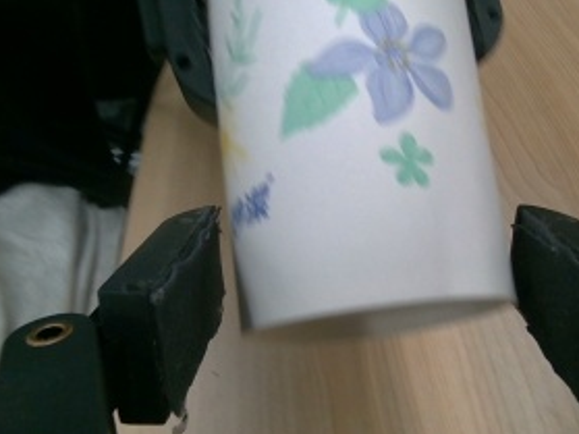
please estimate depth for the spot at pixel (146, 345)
71 millimetres
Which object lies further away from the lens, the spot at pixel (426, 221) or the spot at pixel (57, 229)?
The spot at pixel (57, 229)
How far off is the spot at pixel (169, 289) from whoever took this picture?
73 millimetres
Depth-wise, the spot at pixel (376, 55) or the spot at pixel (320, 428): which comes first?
The spot at pixel (376, 55)
